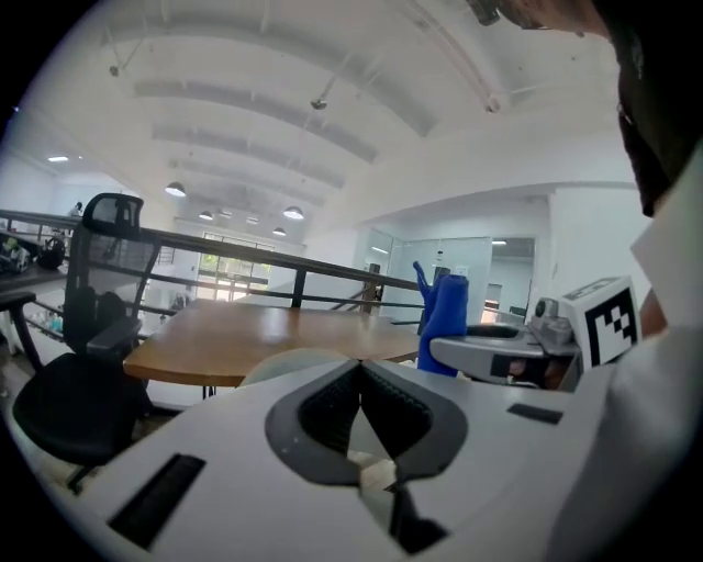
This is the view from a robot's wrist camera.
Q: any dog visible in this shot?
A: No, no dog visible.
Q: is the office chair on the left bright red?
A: No, it's black.
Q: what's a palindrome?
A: It's a word or phrase that reads the same forwards and backwards, like "level".
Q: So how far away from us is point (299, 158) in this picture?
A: Seen from the camera, point (299, 158) lies at a depth of 11.3 feet.
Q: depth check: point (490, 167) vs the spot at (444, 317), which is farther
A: Given point (490, 167) and the spot at (444, 317), the farther one from the lens is point (490, 167).
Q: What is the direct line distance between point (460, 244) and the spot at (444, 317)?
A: Measured point to point, point (460, 244) and the spot at (444, 317) are 13.9 feet apart.
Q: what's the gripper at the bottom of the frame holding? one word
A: Nothing
